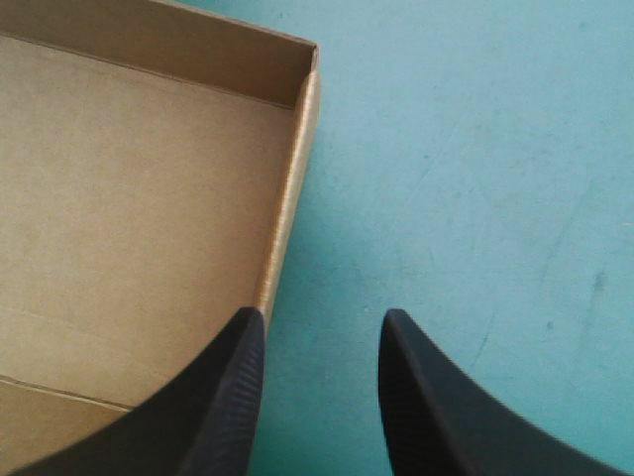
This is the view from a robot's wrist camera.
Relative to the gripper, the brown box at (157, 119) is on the left.
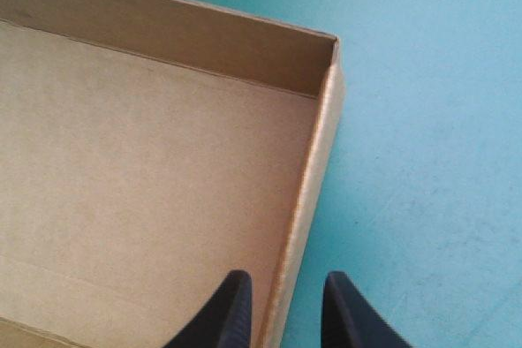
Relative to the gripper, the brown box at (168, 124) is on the left.
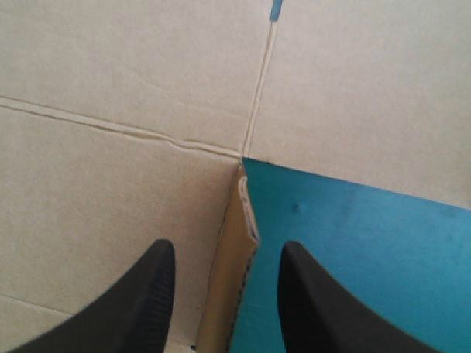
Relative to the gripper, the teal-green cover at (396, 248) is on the right.
